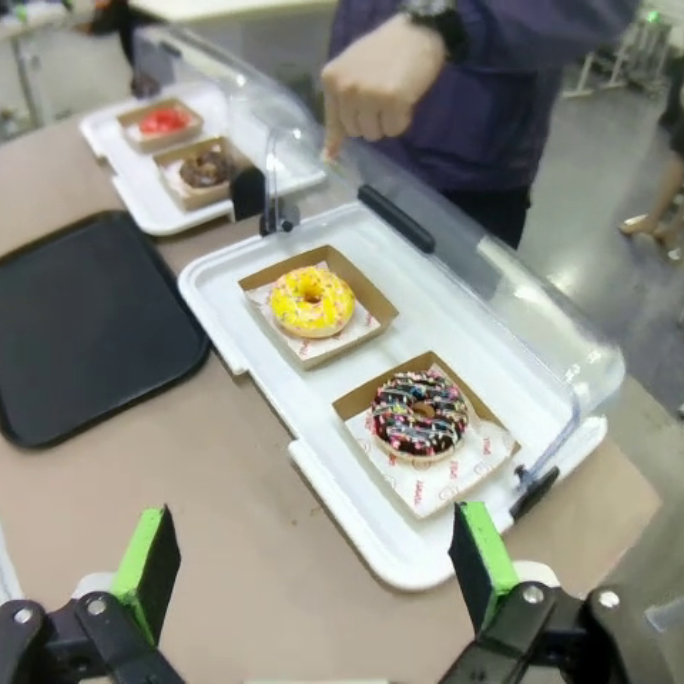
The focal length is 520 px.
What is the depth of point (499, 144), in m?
0.746
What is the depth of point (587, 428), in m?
0.500
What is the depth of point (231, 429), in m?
0.497
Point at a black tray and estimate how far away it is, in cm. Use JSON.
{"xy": [87, 328], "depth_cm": 56.0}
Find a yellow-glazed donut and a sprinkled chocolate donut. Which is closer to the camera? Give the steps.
Yellow-glazed donut: pixel (312, 305), depth ≈ 55.8 cm
Sprinkled chocolate donut: pixel (421, 419), depth ≈ 47.2 cm
Depths: 47.2 < 55.8
Answer: sprinkled chocolate donut
